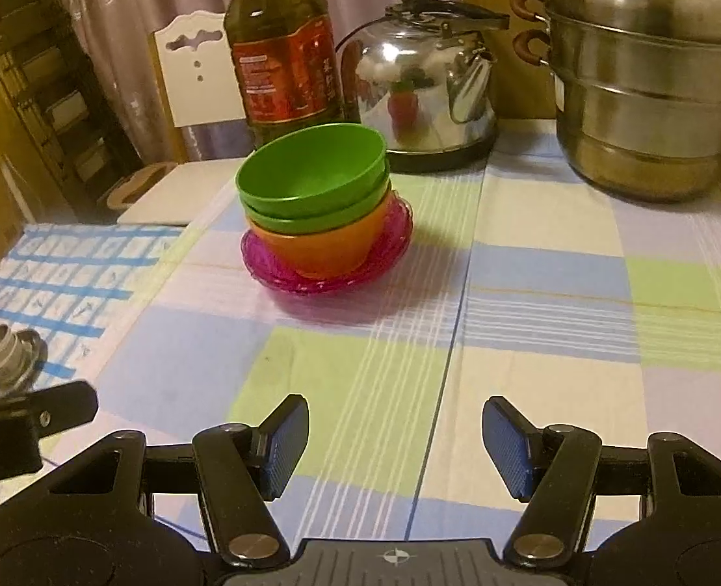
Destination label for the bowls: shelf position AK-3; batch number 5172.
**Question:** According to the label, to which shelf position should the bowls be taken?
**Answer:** Shelf position AK-3

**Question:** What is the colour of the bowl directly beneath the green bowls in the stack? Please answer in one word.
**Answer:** Orange

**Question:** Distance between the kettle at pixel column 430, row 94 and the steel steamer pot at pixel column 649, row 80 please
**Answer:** roughly 29 cm

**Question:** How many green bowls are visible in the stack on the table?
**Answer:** There are two green bowls in the stack.

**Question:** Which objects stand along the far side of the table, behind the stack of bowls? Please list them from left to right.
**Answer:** Bottle, kettle, steel pot

